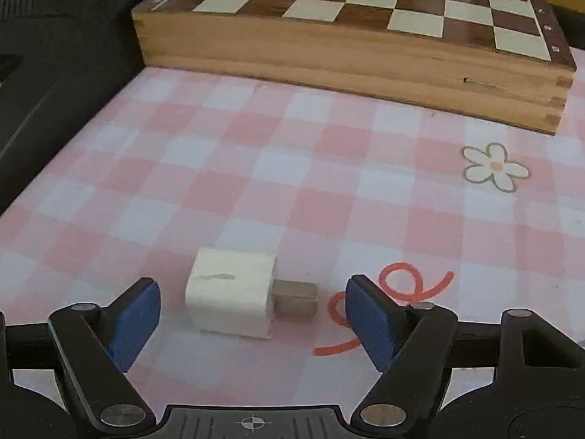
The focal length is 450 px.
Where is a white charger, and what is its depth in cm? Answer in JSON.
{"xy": [232, 294], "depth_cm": 14.9}
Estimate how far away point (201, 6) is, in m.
0.281
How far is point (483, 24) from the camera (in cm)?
23.1
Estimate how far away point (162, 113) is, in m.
0.273
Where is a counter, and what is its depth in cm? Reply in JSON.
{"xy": [313, 172], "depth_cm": 22.3}
